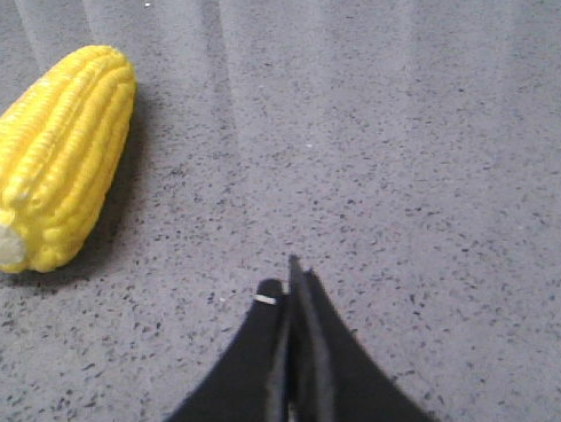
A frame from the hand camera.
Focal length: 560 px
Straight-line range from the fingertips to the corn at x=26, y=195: 4.7 inches.
